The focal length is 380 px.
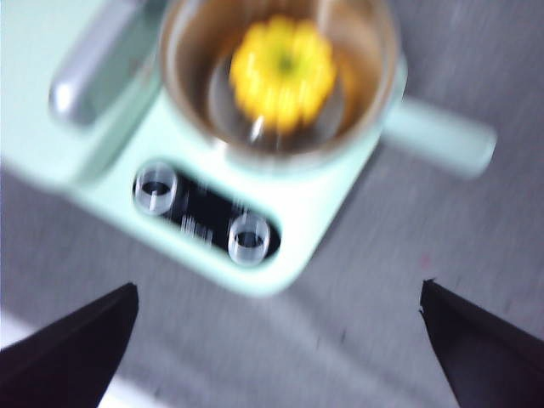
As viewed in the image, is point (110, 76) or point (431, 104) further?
point (431, 104)

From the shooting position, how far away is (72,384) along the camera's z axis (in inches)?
3.58

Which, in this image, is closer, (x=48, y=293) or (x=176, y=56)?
(x=176, y=56)

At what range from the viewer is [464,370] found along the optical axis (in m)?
0.098

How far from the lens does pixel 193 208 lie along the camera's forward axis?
32.2 centimetres

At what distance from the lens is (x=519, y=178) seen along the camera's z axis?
1.269 feet

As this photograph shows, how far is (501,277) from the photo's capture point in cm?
37.8

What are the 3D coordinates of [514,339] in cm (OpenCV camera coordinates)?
(5.2, 3.0, 8.5)

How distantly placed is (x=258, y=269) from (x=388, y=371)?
0.169m

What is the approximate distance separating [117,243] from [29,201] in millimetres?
96

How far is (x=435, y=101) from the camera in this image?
0.392 meters

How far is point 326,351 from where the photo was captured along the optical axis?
14.59 inches

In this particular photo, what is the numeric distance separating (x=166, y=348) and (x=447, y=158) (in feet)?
0.984

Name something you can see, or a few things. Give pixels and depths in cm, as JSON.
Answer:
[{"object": "steamer", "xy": [388, 103], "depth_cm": 24.6}, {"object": "yellow pumpkin", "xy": [282, 73], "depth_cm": 28.1}]

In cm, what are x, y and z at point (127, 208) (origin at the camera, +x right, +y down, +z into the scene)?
(-12.7, 0.5, 32.3)

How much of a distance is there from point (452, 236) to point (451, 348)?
30.5cm

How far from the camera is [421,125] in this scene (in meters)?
0.270

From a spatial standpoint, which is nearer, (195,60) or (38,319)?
(195,60)
